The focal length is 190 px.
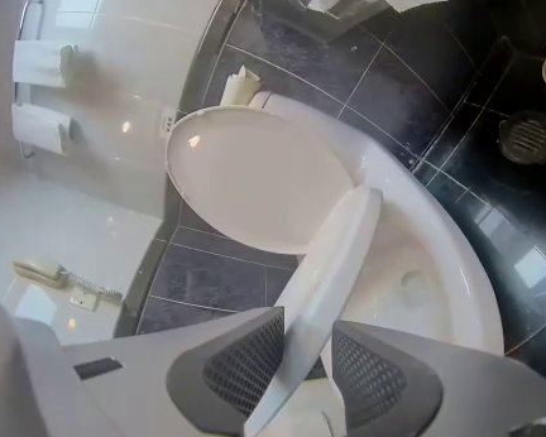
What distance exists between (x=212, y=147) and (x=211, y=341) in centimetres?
42.5

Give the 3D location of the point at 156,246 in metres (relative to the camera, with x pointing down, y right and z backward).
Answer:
(0.105, -0.449, -0.696)

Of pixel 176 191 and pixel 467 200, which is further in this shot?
pixel 176 191

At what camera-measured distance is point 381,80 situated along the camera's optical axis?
461 mm

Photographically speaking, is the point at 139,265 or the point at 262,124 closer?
the point at 262,124

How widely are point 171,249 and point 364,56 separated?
0.933 metres

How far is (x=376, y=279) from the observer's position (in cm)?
43.3

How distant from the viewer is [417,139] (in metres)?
0.574

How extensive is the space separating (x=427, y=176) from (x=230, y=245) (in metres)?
0.875

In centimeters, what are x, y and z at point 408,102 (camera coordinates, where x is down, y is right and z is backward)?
(-40.9, 45.0, -49.3)

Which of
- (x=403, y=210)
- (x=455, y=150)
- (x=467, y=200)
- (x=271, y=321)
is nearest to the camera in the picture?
(x=271, y=321)

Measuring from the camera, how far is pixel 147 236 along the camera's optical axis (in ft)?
2.326

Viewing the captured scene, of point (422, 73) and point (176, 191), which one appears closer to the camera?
point (422, 73)

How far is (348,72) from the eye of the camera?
460 millimetres

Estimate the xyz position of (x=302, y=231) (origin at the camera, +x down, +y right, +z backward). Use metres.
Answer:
(0.035, 0.078, -0.497)

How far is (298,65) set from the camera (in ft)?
1.505

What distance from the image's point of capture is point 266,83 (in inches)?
19.53

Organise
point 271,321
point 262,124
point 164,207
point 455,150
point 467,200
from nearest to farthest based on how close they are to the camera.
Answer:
point 271,321 < point 262,124 < point 467,200 < point 455,150 < point 164,207

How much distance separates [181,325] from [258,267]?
38.3 centimetres

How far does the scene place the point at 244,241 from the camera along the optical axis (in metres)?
0.547

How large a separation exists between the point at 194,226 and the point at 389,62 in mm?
960

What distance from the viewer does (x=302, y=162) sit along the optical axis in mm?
397

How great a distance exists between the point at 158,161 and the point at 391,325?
880 mm
